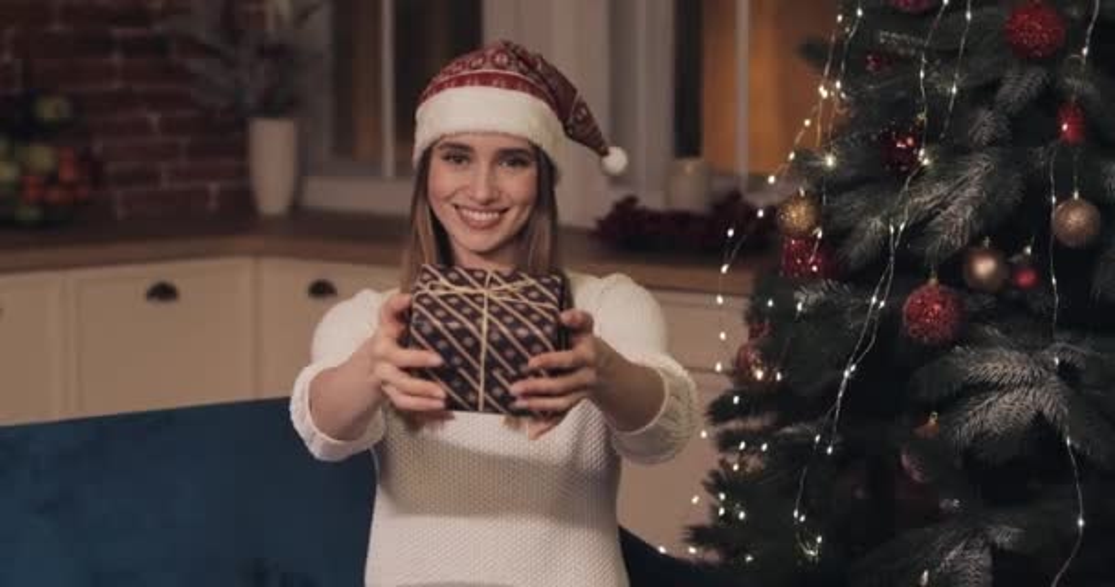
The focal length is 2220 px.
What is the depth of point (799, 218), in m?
3.002
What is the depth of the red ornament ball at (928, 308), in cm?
281.2
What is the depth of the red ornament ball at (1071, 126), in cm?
277.0
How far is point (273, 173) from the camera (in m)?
5.020
